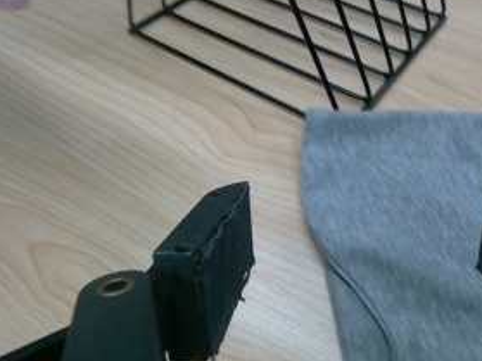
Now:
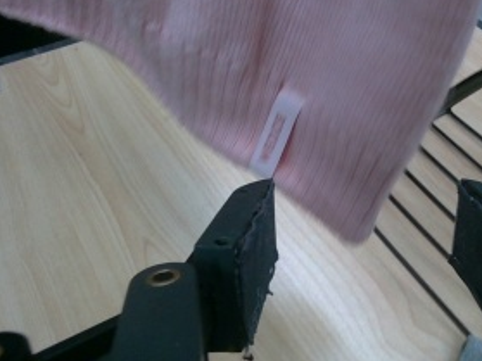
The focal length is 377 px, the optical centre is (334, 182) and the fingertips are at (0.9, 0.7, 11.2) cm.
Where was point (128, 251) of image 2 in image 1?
out of view
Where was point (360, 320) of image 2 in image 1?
[190, 144]
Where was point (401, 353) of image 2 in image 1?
[244, 158]
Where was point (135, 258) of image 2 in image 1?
out of view
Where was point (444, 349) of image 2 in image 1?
[292, 142]
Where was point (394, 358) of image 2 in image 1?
[236, 165]
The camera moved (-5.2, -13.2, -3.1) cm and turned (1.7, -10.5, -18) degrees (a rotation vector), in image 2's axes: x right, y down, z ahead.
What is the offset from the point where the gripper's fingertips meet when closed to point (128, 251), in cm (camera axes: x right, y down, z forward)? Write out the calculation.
Same point in image 1: out of view, so can't triangulate
Estimated depth ≈ 28.2 cm
Right of the camera = (x - centre x) · depth / focal length = (128 - 334) · 28.2 / 377 = -15.4 cm
Down from the camera = (y - centre y) · depth / focal length = (251 - 182) · 28.2 / 377 = 5.2 cm
From the fingertips = (right, down, depth) - fingertips = (-15.4, 5.2, 28.2) - (0.9, 0.7, 11.2) = (-16.3, 4.5, 17.0) cm
Between the fingers? no
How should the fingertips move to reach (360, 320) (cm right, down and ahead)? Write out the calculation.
Same point in image 1: (190, 144)
Lens distortion: small
With the camera's turn undone = (190, 144) rotated by (-1.7, 10.5, 18) degrees = (280, 127)
Disparity in y = 127 - 320 = -193 px
Pixels from centre = 127 - 182 = -55 px
Depth = (focal length · move down - pixels from centre · move ahead) / disparity = (377 · (-13.2) - (-55) · (-3.1)) / (-193) = (-4976.4 - 170.5) / (-193) = -5146.9 / (-193) = 26.7 cm
Right of the camera = (x - centre x) · depth / focal length = (360 - 334) · 26.7 / 377 = 1.8 cm
Down from the camera = (y - centre y) · depth / focal length = (320 - 182) · 26.7 / 377 = 9.8 cm
From the fingertips = (right, down, depth) - fingertips = (1.8, 9.8, 26.7) - (0.9, 0.7, 11.2) = (0.9, 9.1, 15.5) cm
Between the fingers? no
